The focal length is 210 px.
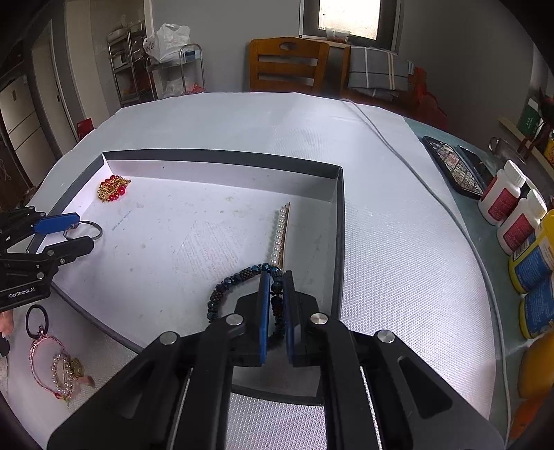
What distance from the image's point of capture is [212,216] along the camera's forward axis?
18.3 centimetres

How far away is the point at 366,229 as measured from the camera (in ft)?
0.588

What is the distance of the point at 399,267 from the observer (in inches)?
6.09

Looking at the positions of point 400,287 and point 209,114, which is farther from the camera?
point 209,114

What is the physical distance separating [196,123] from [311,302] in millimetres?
349

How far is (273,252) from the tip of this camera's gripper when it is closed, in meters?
0.037

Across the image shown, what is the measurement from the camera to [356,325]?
0.415 ft

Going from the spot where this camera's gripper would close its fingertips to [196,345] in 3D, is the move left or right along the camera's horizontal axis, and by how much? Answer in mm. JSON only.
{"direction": "left", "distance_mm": 29}

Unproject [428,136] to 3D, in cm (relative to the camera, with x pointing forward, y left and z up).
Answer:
(30.9, -30.2, 17.7)

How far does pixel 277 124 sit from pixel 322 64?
804mm

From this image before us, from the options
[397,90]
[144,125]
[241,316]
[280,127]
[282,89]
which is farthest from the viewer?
[282,89]

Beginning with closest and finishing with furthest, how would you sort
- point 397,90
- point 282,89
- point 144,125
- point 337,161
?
point 337,161, point 144,125, point 397,90, point 282,89

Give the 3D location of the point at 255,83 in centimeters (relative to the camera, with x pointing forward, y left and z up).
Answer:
(96.4, 10.8, 77.8)

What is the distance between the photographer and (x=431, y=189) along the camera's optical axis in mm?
219

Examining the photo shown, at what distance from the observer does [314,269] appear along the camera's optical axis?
0.499 ft

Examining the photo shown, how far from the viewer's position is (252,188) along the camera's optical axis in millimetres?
204

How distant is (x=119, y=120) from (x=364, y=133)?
1.857ft

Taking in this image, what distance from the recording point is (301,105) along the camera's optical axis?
14.51 inches

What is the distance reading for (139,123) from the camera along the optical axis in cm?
35.1

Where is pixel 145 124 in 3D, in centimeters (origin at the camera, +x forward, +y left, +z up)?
(34.3, 26.6, 21.2)

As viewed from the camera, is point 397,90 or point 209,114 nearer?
point 209,114

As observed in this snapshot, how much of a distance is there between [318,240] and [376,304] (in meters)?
0.069

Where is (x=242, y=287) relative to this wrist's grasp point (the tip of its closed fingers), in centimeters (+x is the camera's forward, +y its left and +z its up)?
(1.2, 2.3, -0.5)

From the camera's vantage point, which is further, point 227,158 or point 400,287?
point 227,158

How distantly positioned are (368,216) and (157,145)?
0.309 metres

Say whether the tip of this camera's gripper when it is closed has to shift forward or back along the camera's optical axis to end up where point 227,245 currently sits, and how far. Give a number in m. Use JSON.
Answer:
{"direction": "forward", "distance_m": 0.035}

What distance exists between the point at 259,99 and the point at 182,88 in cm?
81.3
